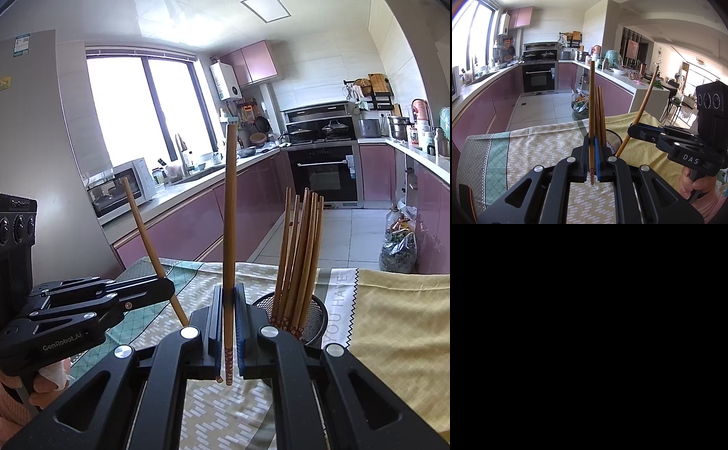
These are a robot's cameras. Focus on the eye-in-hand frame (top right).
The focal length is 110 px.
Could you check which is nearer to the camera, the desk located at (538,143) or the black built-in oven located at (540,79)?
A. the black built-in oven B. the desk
B.
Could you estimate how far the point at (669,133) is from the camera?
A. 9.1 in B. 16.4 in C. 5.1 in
C.
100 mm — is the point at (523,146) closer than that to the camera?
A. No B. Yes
A.
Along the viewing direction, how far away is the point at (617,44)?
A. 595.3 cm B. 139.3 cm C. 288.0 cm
C.
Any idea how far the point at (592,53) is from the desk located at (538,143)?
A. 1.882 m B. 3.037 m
A.
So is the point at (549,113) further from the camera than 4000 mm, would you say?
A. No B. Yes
A.
